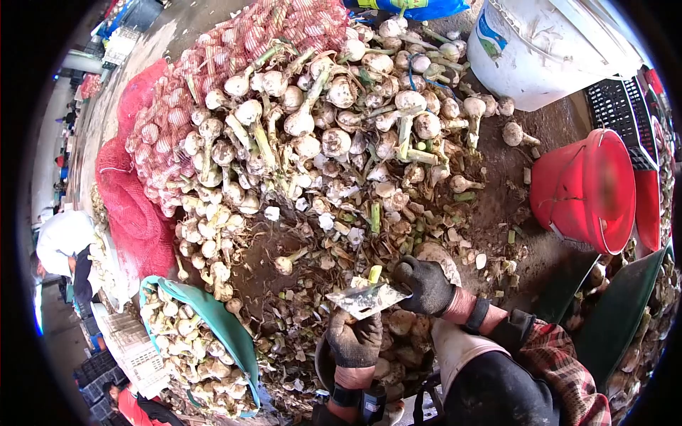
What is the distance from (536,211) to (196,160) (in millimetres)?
779

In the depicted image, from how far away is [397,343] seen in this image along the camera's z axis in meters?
0.417

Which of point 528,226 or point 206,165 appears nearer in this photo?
point 206,165

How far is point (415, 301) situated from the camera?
0.296 metres

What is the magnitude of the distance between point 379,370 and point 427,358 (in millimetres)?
124

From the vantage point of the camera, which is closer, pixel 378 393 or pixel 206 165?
pixel 378 393

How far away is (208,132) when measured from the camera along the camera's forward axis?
12.22 inches

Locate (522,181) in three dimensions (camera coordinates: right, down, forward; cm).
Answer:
(41.4, -9.5, 42.4)

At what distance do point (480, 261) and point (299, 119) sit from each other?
1.591ft

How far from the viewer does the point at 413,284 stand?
0.291 m

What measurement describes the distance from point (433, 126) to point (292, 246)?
406 millimetres

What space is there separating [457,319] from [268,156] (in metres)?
0.390

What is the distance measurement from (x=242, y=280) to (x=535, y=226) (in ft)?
2.658

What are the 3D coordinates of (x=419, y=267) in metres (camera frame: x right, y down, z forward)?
(0.092, 0.068, 0.301)

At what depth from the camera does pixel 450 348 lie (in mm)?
258

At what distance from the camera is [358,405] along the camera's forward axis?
23.8cm

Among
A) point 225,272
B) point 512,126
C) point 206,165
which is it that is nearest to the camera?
point 206,165

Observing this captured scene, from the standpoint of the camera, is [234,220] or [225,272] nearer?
[234,220]

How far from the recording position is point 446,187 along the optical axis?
1.461ft

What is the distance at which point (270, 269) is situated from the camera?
1.722ft

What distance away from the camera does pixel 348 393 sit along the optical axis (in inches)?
9.86

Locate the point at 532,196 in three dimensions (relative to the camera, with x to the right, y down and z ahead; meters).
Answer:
(0.435, -0.059, 0.408)

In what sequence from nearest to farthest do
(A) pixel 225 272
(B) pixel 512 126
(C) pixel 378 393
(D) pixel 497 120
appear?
(C) pixel 378 393 < (B) pixel 512 126 < (D) pixel 497 120 < (A) pixel 225 272
